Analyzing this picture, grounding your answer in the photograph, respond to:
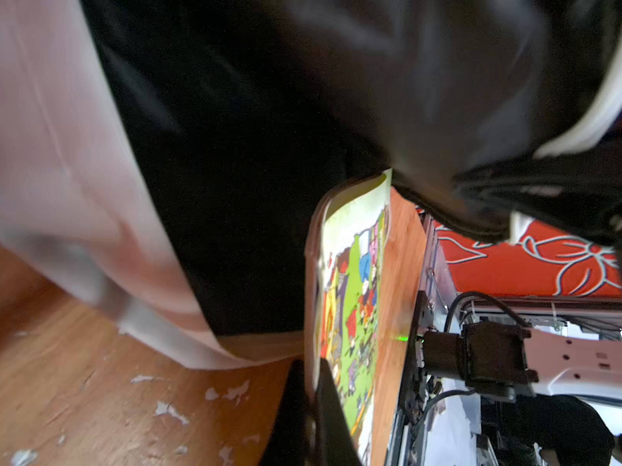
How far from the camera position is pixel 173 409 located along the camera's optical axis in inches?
5.77

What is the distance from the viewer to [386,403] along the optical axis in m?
0.337

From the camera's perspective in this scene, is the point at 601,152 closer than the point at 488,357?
Yes

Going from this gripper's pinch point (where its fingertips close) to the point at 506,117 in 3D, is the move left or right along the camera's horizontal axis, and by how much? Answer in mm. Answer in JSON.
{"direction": "right", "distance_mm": 79}

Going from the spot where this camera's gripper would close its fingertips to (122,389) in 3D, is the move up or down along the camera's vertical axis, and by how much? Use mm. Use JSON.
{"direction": "down", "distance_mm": 24}

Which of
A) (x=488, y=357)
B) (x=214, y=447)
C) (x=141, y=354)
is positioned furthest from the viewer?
(x=488, y=357)

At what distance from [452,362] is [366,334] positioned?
1.046ft

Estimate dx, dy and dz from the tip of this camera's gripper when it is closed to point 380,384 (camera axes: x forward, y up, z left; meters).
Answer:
(0.234, -0.126, -0.087)

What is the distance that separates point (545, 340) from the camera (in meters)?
0.326

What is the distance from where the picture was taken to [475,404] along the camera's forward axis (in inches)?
28.70

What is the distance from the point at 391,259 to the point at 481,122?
12.49 inches

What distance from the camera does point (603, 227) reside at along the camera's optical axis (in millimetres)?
123

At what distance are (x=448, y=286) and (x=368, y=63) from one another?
2.210 ft

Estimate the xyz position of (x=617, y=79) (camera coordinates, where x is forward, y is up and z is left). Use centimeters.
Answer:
(8.4, 4.7, -10.0)

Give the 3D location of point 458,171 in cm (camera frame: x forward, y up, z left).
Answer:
(13.0, 2.9, -7.3)

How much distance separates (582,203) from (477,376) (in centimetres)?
30.3

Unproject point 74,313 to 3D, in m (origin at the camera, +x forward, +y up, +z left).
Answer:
(0.119, -0.034, 0.108)

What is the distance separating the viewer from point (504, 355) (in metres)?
0.342

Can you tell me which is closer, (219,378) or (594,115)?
(594,115)

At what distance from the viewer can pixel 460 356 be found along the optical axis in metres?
0.381

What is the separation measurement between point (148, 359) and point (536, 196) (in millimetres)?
214

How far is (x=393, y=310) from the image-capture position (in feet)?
1.281

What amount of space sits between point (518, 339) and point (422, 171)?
0.328 meters

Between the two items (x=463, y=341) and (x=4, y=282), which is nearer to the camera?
(x=4, y=282)

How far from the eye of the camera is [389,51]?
93 mm

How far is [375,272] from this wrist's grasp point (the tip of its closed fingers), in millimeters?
78

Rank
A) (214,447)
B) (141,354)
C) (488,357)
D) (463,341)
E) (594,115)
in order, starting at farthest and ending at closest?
(463,341), (488,357), (214,447), (141,354), (594,115)
